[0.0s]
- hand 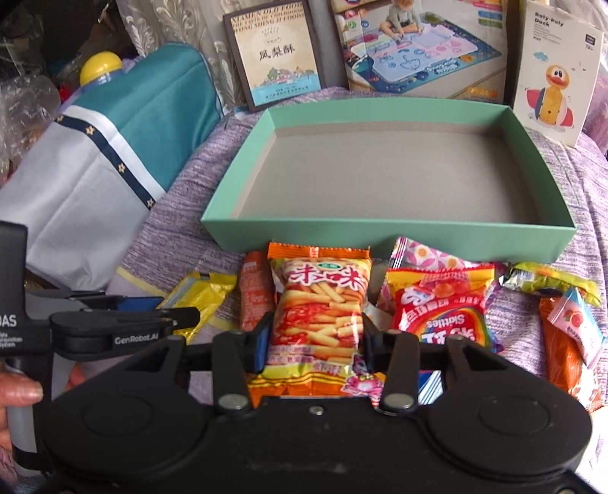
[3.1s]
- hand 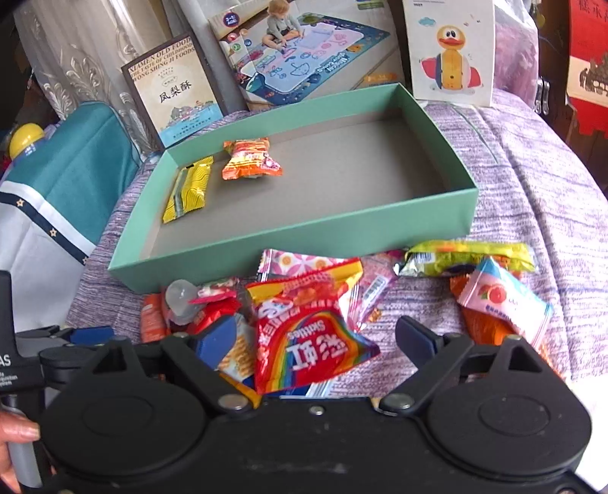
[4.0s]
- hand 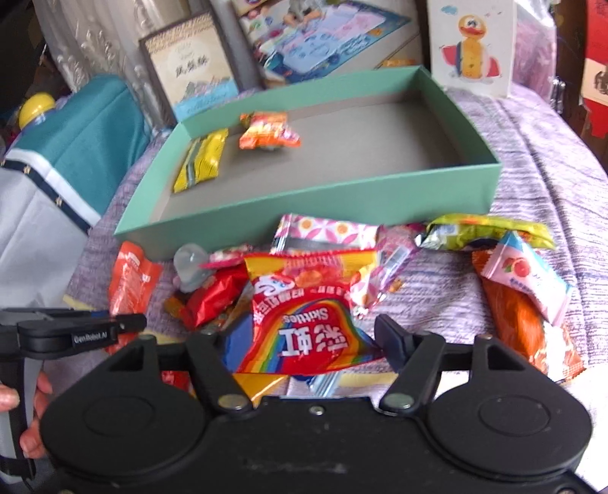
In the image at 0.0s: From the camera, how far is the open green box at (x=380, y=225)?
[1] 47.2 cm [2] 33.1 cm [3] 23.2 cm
3
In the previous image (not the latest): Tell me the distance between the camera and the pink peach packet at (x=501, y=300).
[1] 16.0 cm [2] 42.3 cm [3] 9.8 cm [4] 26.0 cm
1
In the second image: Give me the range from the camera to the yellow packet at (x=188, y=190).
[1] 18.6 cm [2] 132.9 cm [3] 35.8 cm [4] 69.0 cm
3
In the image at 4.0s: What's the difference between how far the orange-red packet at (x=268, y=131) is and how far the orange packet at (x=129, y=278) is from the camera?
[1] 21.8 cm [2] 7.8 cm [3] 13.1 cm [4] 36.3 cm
2
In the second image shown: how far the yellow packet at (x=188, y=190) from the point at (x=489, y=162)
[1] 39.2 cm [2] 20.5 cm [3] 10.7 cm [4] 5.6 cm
1
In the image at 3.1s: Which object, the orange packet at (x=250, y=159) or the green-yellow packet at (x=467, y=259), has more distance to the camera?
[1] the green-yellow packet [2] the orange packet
2
